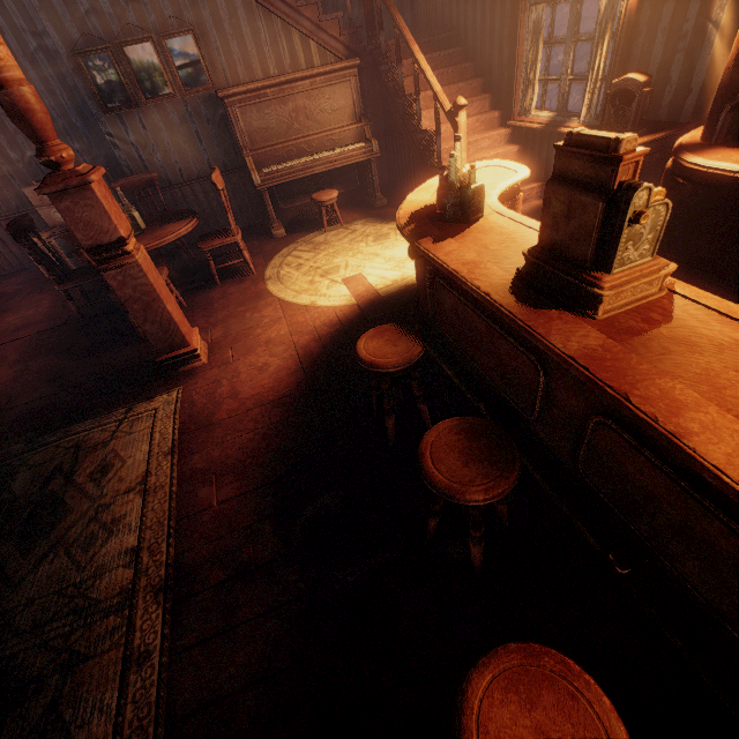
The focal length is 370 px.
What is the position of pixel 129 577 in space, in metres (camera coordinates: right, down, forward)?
(-1.31, 1.14, 2.02)

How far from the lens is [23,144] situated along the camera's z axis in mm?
5852

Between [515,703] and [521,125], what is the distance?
19.4ft

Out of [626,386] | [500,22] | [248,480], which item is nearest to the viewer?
[626,386]

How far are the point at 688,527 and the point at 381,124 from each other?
22.4ft

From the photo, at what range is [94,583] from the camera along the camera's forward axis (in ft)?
6.65

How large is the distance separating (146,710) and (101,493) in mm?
1397

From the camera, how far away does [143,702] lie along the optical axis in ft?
5.27

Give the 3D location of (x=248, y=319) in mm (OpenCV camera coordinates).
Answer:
(-1301, -542, 3984)

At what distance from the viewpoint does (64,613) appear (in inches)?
76.1

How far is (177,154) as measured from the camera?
555 centimetres

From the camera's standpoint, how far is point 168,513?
2.31m

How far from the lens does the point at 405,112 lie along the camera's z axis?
530 cm

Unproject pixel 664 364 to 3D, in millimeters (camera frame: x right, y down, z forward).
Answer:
(1031, -18, 1291)

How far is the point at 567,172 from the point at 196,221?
13.5ft

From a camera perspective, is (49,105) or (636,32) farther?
(49,105)

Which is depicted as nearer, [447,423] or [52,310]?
[447,423]

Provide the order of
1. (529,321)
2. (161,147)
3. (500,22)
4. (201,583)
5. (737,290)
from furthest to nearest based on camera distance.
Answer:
(161,147) → (500,22) → (737,290) → (201,583) → (529,321)

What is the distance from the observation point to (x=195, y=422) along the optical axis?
292 centimetres

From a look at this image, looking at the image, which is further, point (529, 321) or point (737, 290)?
point (737, 290)

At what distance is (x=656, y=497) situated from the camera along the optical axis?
1.32 m

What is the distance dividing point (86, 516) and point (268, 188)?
16.6 ft

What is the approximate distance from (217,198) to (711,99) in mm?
6104
